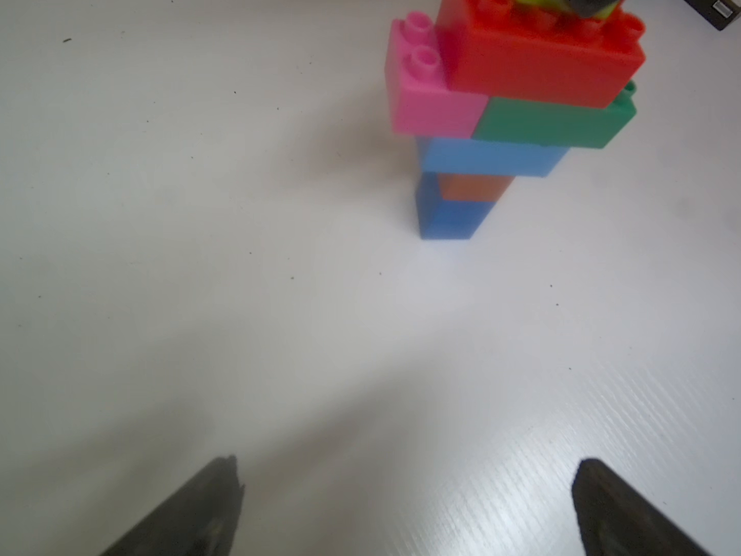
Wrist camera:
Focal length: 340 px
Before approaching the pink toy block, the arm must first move 1 cm right and 8 cm up.
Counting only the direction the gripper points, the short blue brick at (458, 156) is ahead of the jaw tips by 8 cm.
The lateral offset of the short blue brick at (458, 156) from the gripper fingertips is 2 cm right.
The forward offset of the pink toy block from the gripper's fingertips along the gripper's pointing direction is 6 cm.
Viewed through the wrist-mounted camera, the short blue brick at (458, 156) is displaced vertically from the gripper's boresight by 7 cm up.
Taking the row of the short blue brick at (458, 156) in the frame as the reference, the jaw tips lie below it.
